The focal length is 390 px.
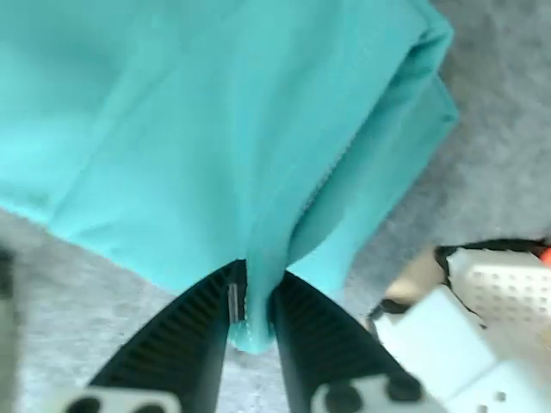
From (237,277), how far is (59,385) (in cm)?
16.1

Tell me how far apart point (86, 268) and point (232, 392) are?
124 mm

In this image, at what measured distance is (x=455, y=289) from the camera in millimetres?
222

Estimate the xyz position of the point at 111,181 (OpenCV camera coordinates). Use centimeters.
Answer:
(-6.3, -1.0, 15.0)

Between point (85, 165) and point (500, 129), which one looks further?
point (500, 129)

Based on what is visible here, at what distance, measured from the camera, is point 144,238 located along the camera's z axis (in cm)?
16.2

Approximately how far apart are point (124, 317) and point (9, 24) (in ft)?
0.458

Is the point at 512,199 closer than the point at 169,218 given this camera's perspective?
No

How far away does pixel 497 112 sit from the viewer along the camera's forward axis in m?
0.179

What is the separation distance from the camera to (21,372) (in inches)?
8.21

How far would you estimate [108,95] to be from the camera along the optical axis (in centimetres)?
13.9

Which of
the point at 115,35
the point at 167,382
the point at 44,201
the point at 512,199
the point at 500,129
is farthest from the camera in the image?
the point at 512,199

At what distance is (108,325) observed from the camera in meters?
0.202

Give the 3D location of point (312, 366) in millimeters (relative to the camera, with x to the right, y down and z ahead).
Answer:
(9, 35, 87)

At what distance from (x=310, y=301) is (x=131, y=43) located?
0.342 feet

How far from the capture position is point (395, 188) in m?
0.174

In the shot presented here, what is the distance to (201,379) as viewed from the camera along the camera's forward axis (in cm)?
8.3

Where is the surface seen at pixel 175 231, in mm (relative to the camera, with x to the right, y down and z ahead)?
(-41, 10, 162)

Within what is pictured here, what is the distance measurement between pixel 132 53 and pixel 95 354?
0.522 feet

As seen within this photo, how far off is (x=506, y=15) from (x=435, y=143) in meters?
0.057

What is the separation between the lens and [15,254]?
174 mm

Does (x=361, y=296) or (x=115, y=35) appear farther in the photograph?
(x=361, y=296)

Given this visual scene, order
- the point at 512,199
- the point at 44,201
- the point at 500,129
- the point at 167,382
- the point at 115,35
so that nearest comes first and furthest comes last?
1. the point at 167,382
2. the point at 115,35
3. the point at 44,201
4. the point at 500,129
5. the point at 512,199
